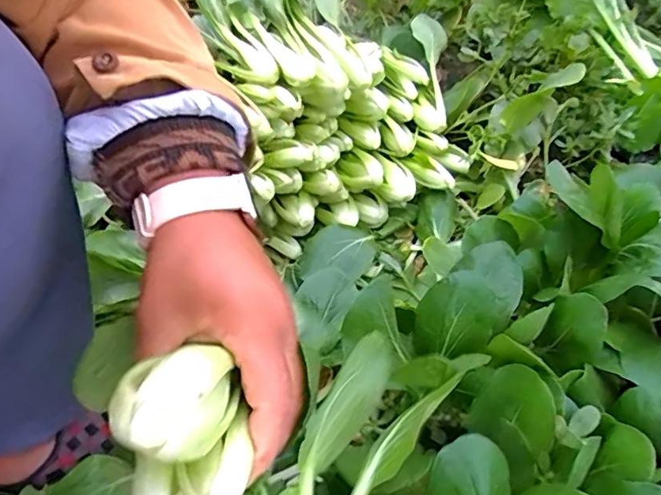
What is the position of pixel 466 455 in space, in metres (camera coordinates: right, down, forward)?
(0.087, 0.134, 0.339)

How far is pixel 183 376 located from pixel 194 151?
0.454 feet

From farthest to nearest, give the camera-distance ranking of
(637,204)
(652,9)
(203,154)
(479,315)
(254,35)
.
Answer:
(652,9), (254,35), (637,204), (479,315), (203,154)

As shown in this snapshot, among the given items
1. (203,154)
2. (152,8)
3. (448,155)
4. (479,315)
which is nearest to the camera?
(203,154)

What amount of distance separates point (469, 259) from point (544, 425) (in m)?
0.138

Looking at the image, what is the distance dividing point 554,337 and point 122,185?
347mm

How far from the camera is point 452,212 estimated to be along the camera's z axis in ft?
2.053

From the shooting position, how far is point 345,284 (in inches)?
21.68

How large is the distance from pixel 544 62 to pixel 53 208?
0.607m

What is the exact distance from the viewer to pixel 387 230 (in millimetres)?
659

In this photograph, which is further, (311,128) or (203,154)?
(311,128)

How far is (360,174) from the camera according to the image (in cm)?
62.9

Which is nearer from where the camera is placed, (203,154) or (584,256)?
(203,154)

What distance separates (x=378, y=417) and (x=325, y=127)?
34.4 cm

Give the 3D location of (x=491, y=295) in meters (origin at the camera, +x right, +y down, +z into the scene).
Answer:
(0.126, 0.038, 0.412)

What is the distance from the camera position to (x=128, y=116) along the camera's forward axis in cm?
31.0

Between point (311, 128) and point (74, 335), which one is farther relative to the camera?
point (311, 128)

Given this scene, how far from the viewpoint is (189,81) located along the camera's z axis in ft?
1.017

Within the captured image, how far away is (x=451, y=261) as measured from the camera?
1.686 feet

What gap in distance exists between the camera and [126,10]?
34.3 centimetres

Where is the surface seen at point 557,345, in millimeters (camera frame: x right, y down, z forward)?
(192, 83, 442)

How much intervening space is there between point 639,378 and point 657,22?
619mm

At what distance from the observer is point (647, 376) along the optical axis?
0.386 m
